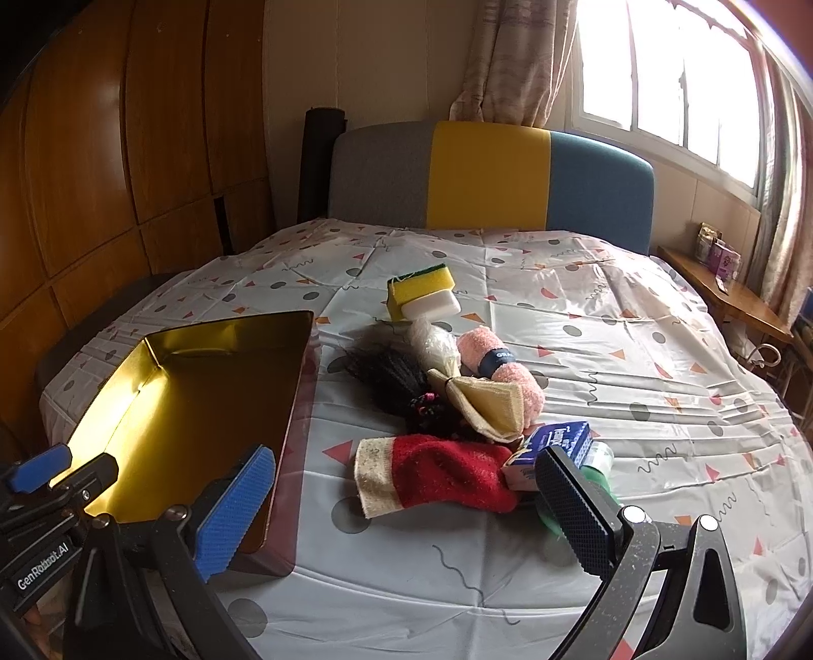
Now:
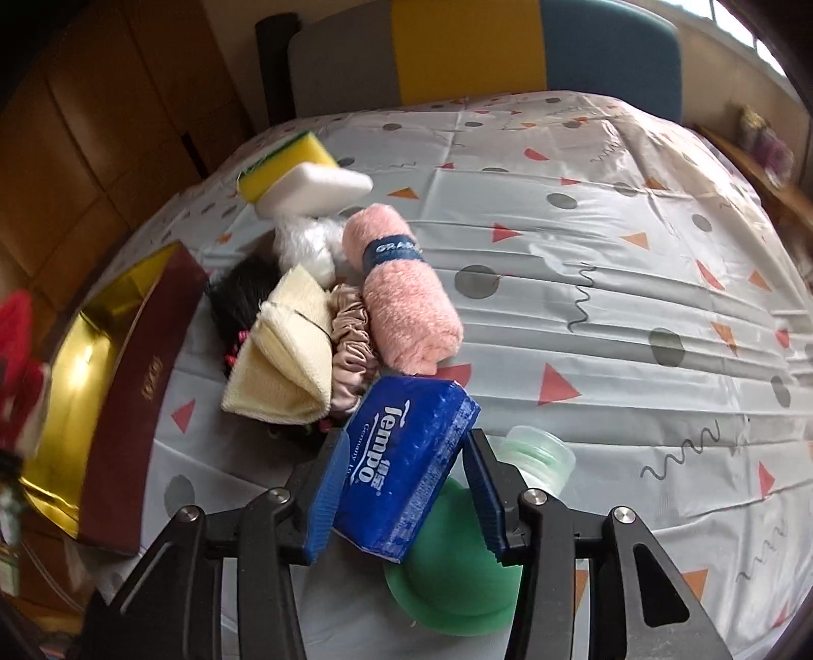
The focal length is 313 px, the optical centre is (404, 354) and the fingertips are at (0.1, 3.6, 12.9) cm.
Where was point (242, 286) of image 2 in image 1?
[395, 362]
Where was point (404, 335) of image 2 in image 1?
[529, 400]
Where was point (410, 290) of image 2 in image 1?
[526, 378]
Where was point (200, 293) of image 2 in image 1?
[318, 361]
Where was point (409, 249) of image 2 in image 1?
[513, 357]
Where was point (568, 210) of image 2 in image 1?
[577, 337]
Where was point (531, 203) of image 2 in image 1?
[554, 331]
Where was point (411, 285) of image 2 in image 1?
[526, 376]
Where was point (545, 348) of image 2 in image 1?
[578, 414]
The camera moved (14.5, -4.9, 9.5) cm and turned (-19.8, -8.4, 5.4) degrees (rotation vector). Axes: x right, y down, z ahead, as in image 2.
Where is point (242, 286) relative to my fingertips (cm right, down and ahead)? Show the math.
Same point in image 1: (395, 362)
Lens distortion: too large to triangulate
Depth ~ 19.7 cm
Right of the camera ~ -11.5 cm
Down from the camera ~ -4.9 cm
From the fingertips = (right, down, depth) - fingertips = (-11.5, -4.9, 19.7) - (0.1, 3.6, 12.9) = (-11.6, -8.5, 6.8) cm
Between the fingers? no
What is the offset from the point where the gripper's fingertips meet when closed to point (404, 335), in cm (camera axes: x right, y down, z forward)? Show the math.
Same point in image 1: (529, 400)
Lens distortion: too large to triangulate
Depth ~ 14.5 cm
Right of the camera = (x - centre x) * depth / focal length = (404 - 404) * 14.5 / 313 = 0.0 cm
Down from the camera = (y - centre y) * depth / focal length = (335 - 354) * 14.5 / 313 = -0.9 cm
From the fingertips = (right, down, depth) - fingertips = (0.0, -0.9, 14.5) - (0.1, 3.6, 12.9) = (-0.1, -4.5, 1.6) cm
Between the fingers? no
